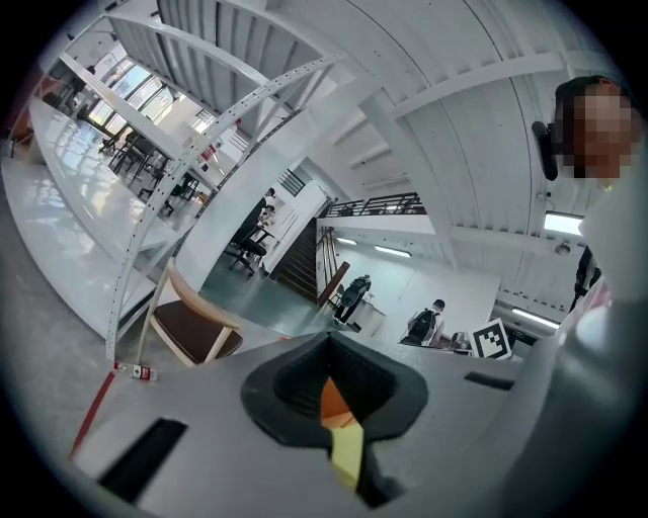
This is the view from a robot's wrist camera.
1. How far is the point at (422, 240) from me, looking through this camera?
Approx. 275 cm.
2. what is distance of the point at (390, 239) to the camera
Approx. 404 cm.
3. Measure how far the point at (394, 204) and the point at (390, 239) are from each other.
Approx. 95 cm.
4. farther from camera: the point at (247, 246) or the point at (394, 204)?
The point at (394, 204).
5. Tell me how far into the scene the point at (360, 266) sits, measured from the camera.
Approx. 489 cm.
6. What distance separates the point at (360, 266) from the point at (422, 240)?
Approx. 237 cm.
